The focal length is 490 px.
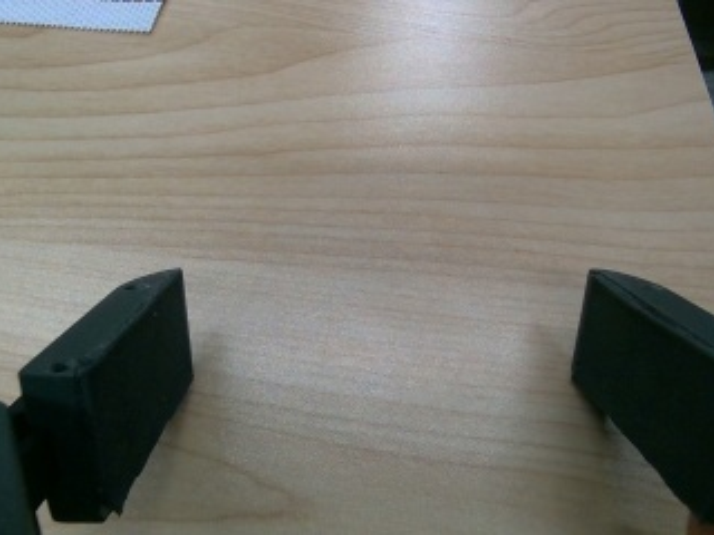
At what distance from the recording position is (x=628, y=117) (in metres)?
0.138

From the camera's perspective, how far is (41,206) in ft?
0.392

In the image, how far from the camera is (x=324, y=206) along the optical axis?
4.77 inches

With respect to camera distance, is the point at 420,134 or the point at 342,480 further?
the point at 420,134

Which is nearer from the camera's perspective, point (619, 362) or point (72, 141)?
point (619, 362)

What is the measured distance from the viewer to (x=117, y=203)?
12.0 centimetres

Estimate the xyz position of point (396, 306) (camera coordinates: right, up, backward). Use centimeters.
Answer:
(0.9, -0.9, -10.9)

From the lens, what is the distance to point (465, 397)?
0.327 feet

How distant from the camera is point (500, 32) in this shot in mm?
155

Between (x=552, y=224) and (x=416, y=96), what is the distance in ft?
0.175

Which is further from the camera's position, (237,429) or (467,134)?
(467,134)

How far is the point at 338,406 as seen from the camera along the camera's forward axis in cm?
9.8

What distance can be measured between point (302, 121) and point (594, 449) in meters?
0.105

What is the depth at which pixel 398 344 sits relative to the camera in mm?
105

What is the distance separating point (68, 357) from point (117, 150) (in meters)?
0.085

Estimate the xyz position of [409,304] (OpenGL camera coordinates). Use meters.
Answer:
(0.012, -0.008, -0.109)

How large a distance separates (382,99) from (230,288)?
71mm
